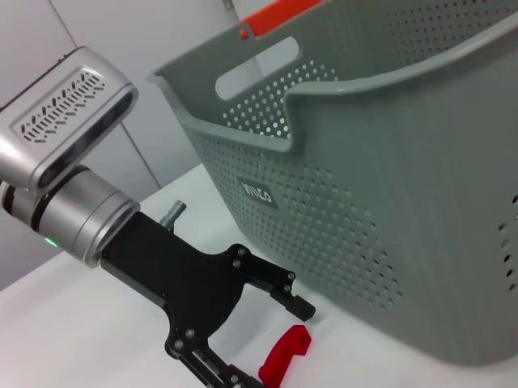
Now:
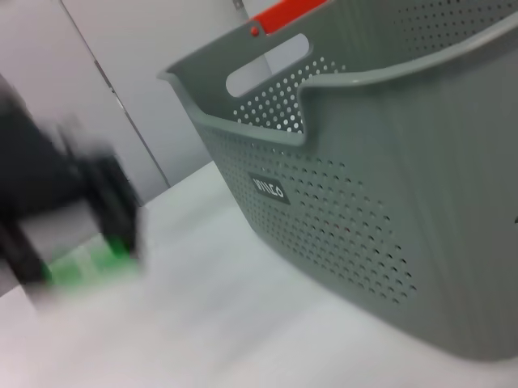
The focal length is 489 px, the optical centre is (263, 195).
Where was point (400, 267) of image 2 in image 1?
[386, 274]
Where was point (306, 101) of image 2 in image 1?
[292, 108]
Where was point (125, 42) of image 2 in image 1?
[115, 43]
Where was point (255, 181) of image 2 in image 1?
[243, 185]
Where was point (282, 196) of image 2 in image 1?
[270, 200]
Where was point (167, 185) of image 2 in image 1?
[158, 186]
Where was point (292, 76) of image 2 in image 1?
[282, 79]
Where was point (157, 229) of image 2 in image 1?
hidden
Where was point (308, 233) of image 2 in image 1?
[296, 238]
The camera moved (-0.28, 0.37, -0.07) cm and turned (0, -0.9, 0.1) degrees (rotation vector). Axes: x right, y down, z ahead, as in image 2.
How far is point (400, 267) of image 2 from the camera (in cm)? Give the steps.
Same point in image 1: (386, 274)
Lens distortion: small
Corrected for the turn = (386, 274) rotated by (0, 0.9, -0.1) degrees = (394, 274)
Shift in y = 274 - 267 = 7 px, too small to triangulate
Depth: about 28.7 cm
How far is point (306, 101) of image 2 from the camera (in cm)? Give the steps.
Same point in image 1: (292, 108)
Lens distortion: small
Corrected for the turn = (292, 108) rotated by (0, 0.9, -0.1) degrees = (300, 108)
Shift in y = 108 - 101 = 7 px, too small to triangulate
Depth: about 24.7 cm
